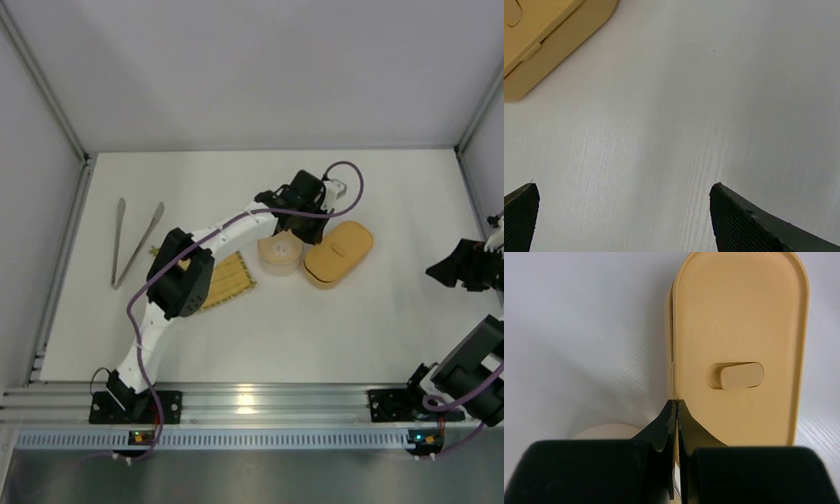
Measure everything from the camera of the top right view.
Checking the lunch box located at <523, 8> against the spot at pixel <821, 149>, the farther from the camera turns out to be the lunch box located at <523, 8>.
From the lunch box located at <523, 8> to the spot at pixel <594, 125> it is 4.6 inches.
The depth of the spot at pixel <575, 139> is 12.6 inches.
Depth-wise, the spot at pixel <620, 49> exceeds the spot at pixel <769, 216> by 7.8 inches.
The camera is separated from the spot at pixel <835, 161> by 9.5 inches.
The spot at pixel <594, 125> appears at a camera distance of 12.3 inches.
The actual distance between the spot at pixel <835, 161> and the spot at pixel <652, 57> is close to 6.2 inches.
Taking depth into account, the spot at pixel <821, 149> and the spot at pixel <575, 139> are 8.0 inches apart.
